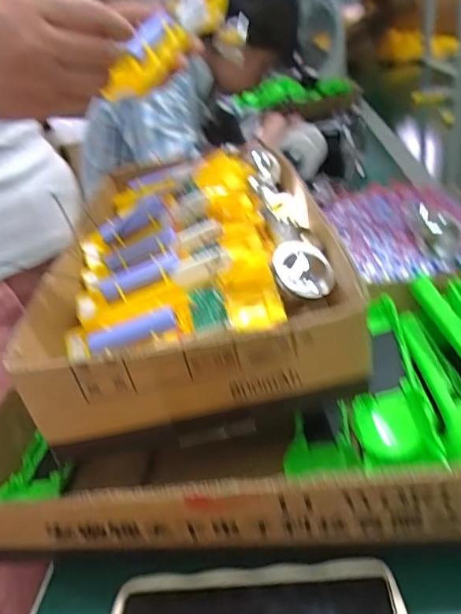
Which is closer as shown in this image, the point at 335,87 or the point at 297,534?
the point at 297,534

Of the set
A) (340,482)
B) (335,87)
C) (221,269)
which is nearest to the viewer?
(340,482)

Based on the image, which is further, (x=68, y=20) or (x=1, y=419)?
(x=1, y=419)

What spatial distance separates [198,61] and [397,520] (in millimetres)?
857

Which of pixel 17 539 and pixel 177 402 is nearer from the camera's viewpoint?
pixel 177 402

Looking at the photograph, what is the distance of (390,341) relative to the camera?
17.22 inches

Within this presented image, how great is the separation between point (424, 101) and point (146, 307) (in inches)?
56.85

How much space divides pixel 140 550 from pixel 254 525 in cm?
7.9

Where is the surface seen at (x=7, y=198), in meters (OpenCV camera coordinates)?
(-0.182, -0.089, 0.406)

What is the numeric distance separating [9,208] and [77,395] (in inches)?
7.87

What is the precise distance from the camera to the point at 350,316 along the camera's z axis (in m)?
0.28

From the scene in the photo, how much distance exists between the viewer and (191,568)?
32.1cm

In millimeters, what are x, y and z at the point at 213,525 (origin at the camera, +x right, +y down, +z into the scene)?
(-10, 131, 305)

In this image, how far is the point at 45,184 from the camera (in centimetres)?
43.7

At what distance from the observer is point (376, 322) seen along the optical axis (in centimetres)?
44.6

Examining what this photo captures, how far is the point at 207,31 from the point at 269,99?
2.888ft

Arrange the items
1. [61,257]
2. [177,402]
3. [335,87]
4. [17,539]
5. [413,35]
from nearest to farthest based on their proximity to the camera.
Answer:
[177,402], [17,539], [61,257], [335,87], [413,35]

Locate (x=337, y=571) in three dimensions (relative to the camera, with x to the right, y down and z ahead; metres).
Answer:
(0.065, 0.160, 0.306)

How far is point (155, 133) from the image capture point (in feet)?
3.07

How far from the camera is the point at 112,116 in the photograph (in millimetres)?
986

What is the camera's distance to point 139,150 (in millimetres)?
1010

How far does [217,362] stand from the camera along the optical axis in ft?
0.94
